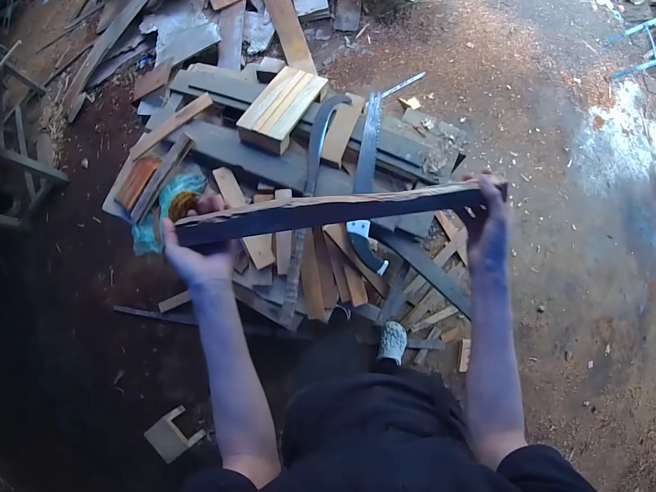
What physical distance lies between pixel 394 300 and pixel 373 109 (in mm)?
555

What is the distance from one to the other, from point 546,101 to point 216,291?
2.10 meters

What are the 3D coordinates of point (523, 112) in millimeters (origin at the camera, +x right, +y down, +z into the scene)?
(1111, -778, 1622)

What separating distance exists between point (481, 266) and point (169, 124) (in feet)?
3.26

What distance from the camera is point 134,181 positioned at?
0.98m

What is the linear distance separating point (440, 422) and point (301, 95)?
892 mm

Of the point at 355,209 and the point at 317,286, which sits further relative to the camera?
the point at 317,286

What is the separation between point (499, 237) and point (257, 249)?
644mm

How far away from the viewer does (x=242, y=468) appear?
14.63 inches

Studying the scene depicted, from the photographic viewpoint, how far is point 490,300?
428mm

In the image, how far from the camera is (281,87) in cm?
93.1

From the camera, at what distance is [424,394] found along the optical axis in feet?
1.84

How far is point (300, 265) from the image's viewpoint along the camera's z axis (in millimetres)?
873

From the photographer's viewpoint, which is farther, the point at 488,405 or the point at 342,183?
the point at 342,183

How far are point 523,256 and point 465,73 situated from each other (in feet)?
3.49

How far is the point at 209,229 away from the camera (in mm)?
449

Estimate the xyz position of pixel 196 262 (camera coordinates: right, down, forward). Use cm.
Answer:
(-18.2, 2.2, 44.8)

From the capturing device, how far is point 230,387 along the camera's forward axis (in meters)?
0.41

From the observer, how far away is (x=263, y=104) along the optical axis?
0.90 m

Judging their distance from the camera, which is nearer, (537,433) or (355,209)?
(355,209)

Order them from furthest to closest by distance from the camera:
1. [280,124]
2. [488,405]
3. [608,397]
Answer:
[608,397] → [280,124] → [488,405]

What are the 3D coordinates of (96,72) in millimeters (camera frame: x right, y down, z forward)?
(-1704, -1271, 1835)

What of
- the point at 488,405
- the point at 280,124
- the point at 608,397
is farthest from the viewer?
the point at 608,397
